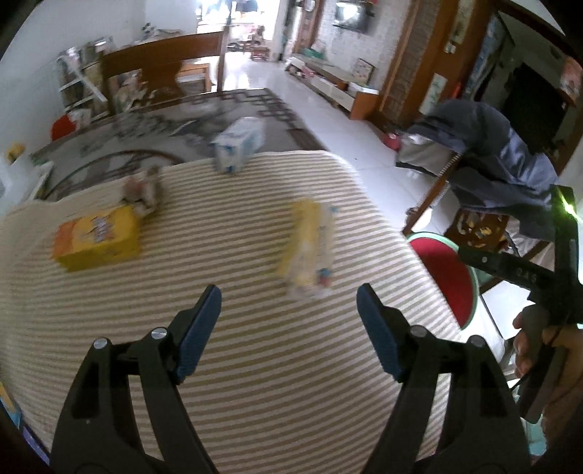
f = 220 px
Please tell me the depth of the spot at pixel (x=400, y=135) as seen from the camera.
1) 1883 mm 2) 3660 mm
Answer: 1)
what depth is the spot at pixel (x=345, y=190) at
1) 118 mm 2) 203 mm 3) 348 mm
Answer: 3)
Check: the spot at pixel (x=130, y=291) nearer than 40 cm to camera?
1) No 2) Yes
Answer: 2)
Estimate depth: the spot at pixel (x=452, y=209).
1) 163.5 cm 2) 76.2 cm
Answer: 1)
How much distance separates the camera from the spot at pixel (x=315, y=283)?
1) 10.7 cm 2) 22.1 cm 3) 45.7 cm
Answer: 2)
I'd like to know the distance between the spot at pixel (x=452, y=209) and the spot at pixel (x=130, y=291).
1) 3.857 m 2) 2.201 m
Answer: 2)
